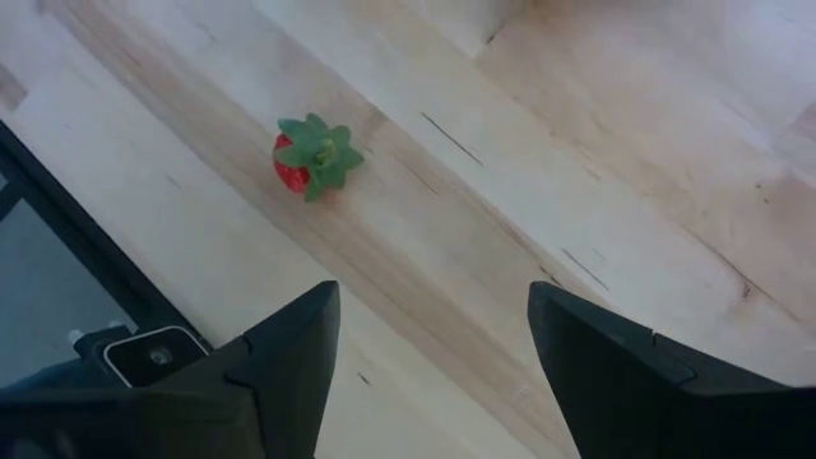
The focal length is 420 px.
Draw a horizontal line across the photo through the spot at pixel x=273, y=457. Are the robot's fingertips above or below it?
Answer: above
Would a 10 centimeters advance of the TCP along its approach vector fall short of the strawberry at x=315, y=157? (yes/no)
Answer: no
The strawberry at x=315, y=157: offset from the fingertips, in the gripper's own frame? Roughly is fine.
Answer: 0.05 meters left, then 0.02 meters up, then 0.08 meters forward
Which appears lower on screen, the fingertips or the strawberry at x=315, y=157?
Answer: the fingertips
